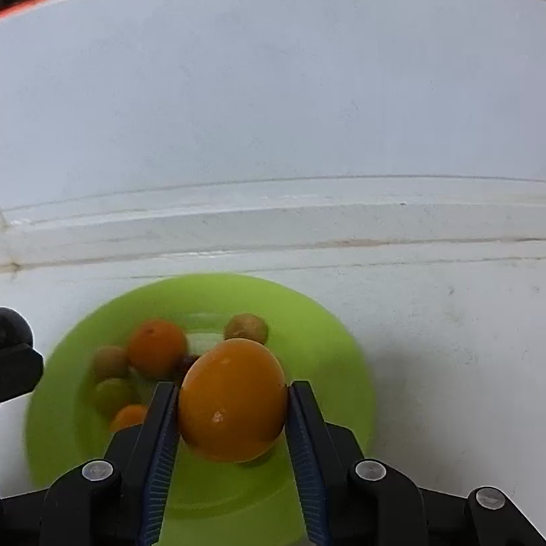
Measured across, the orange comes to 3.0cm.
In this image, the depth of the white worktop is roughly 22.6cm.
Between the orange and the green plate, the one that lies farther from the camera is the green plate.
